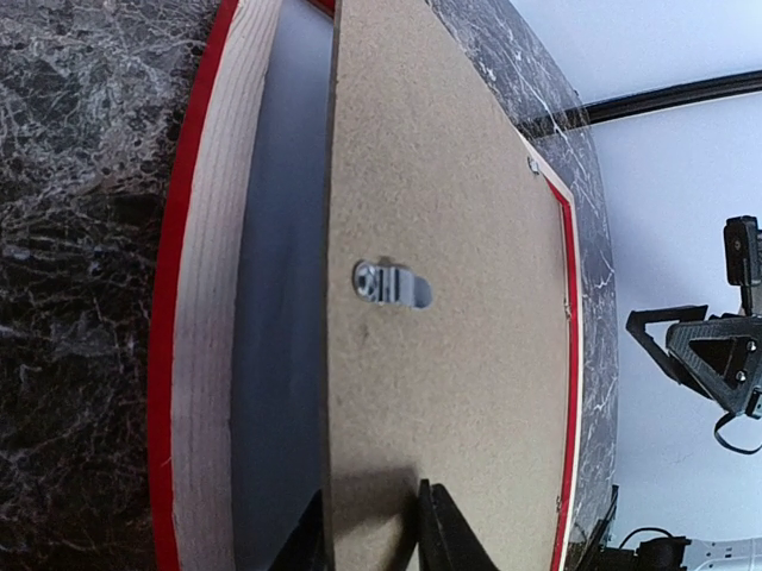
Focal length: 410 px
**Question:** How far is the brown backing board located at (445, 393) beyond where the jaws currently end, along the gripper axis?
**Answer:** around 30 mm

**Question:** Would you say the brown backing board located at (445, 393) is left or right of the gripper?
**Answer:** right

